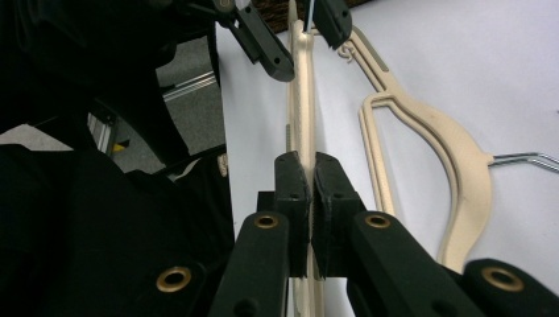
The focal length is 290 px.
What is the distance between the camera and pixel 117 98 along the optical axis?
0.43m

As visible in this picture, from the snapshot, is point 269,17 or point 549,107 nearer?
point 549,107

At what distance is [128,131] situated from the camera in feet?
4.54

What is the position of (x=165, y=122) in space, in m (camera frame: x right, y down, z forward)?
(-0.201, -0.063, 0.505)

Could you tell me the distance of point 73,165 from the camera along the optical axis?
336mm

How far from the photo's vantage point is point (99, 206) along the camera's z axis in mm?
289

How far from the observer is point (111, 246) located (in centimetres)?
26.0

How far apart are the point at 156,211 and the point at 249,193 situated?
14.0cm

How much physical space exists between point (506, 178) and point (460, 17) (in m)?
0.18

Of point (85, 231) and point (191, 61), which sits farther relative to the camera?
point (191, 61)

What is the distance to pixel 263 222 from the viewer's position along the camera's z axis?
2.98 inches

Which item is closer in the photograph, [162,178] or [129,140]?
[162,178]

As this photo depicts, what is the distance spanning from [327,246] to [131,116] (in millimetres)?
467

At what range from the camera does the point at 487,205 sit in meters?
0.18

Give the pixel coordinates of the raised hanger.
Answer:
[302,85]

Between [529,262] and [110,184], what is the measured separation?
1.194 feet

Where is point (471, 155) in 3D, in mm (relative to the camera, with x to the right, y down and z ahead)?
(138, -2, 204)

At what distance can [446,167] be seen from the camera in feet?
0.67
